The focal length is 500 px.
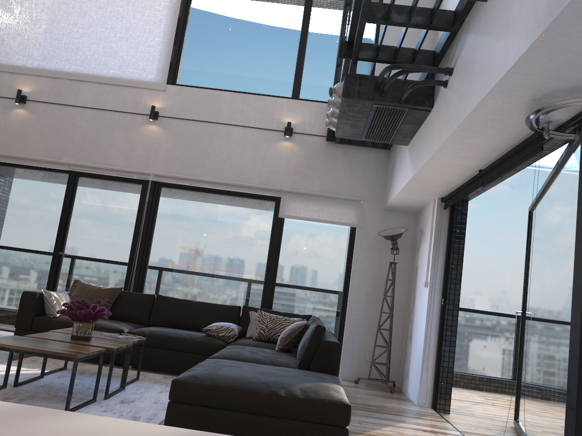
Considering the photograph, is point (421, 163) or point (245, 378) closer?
point (245, 378)

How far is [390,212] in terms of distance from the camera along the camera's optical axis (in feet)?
20.0

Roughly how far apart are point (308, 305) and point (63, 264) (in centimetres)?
304

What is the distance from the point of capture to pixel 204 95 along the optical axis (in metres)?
6.36

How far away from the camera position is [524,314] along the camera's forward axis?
15.3 ft

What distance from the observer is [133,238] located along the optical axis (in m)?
6.19

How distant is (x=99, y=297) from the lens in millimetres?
5361

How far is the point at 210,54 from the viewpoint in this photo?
6510 mm

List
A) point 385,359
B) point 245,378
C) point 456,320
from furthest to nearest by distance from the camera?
point 385,359 → point 456,320 → point 245,378

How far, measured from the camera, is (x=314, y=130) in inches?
246

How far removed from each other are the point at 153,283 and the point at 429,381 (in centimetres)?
336

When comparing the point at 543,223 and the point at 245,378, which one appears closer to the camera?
the point at 245,378

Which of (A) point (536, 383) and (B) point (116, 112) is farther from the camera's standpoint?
(B) point (116, 112)

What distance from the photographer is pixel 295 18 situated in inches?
258

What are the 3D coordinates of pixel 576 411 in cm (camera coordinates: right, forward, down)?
(132, 233, 86)

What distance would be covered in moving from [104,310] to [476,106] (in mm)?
2881

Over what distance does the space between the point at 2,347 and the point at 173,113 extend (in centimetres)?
394

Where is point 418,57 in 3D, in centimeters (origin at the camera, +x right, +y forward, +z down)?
(100, 398, -133)

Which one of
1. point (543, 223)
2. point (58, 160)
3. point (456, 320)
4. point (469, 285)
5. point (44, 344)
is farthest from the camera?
point (469, 285)

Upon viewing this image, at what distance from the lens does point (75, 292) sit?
17.7 feet

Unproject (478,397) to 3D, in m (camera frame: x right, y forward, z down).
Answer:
(2.30, 6.16, 2.10)

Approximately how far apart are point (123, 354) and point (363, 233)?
300cm

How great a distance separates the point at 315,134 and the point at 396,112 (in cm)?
222
